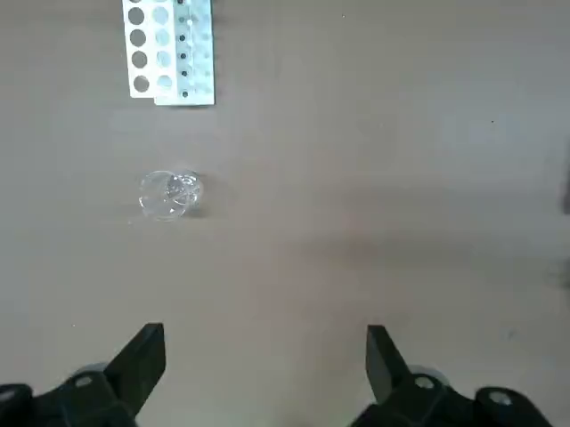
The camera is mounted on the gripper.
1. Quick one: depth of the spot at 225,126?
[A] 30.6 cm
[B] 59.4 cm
B
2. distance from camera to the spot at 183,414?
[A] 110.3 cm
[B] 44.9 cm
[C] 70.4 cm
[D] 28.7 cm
C
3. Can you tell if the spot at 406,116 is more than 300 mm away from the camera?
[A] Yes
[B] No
A
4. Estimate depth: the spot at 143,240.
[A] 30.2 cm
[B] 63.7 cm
B
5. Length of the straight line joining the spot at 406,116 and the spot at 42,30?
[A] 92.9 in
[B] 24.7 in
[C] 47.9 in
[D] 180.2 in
B
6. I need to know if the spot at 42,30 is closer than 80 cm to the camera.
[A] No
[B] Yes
B
